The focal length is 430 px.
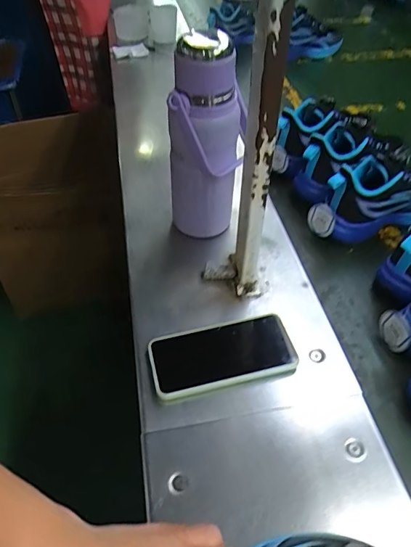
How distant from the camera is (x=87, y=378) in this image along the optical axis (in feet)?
4.770

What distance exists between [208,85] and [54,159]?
1139mm

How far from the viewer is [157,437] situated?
0.438 metres

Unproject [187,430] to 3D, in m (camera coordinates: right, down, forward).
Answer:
(-0.018, 0.162, 0.441)

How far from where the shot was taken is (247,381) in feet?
1.556

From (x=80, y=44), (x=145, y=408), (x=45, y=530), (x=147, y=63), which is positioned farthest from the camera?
(x=80, y=44)

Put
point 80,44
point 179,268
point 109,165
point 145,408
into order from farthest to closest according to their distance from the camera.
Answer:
point 80,44, point 109,165, point 179,268, point 145,408

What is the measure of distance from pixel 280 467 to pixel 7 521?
0.266 metres

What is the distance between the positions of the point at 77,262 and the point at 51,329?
280 mm

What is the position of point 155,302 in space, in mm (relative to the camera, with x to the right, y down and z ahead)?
(-66, 38, 566)

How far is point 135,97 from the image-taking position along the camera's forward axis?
124.3 cm

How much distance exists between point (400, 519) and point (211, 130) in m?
0.442

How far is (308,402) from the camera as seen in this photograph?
18.08 inches

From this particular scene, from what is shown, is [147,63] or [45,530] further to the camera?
[147,63]

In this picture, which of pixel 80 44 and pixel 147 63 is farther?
pixel 80 44

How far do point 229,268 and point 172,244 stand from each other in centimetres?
10.9

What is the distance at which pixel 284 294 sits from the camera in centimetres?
56.8

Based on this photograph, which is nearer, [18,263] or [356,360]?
[356,360]

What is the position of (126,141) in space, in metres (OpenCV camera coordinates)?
(-0.231, -0.386, 1.252)

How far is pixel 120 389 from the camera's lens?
1482 millimetres

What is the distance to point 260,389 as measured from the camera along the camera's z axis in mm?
470

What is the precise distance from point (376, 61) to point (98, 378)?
1.297 meters

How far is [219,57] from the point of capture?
47.2 cm
